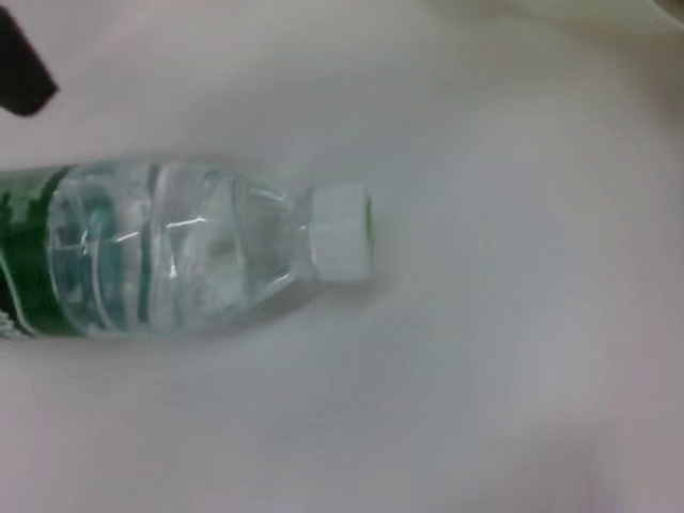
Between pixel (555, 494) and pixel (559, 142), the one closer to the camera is pixel (555, 494).
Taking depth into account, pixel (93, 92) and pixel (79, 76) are 1.3 cm apart.
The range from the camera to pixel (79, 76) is 30.1 cm.
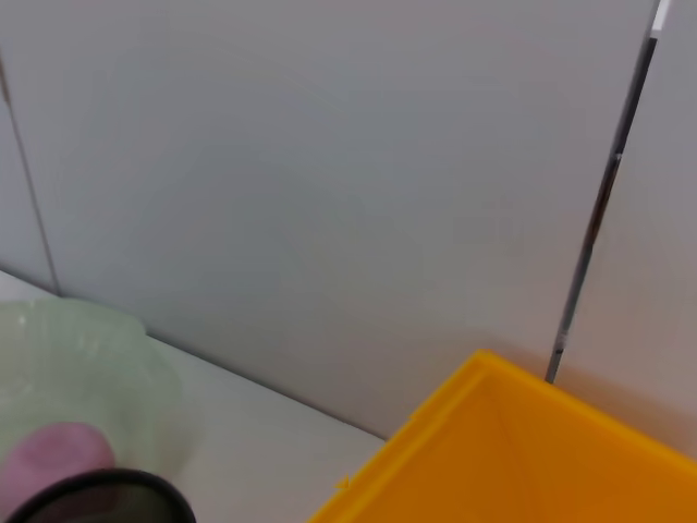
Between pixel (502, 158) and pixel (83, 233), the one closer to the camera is pixel (502, 158).
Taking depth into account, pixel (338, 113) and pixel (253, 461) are 23.1 cm apart.
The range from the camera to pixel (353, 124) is 33.6 cm.
